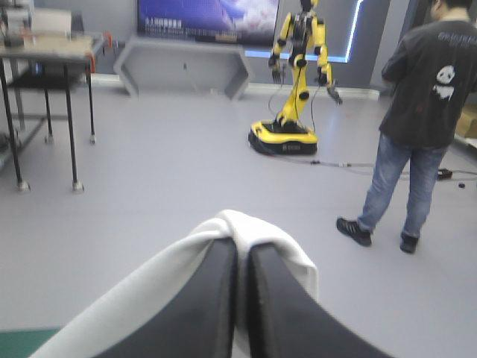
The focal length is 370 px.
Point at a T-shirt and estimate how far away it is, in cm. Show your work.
Location: (431, 67)
Endpoints: (427, 147), (431, 24)
Apparent size = sqrt((431 - 427)^2 + (147 - 24)^2) = 123 px
Actual size: about 61.3 cm
Distance = focal length * actual size / apparent size = 370 * 61.3 / 123 = 184.4 cm
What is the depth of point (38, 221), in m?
2.316
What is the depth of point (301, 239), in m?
2.401
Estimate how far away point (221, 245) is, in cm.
10.7
